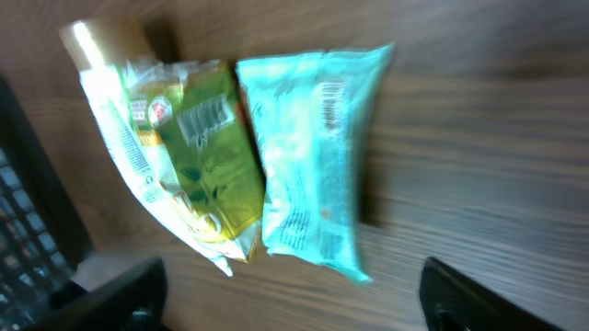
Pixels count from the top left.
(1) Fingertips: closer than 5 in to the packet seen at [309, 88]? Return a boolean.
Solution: true
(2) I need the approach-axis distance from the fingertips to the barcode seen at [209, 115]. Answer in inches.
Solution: 4.3 in
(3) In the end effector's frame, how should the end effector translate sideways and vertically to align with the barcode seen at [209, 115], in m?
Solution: left 0.052 m; up 0.022 m
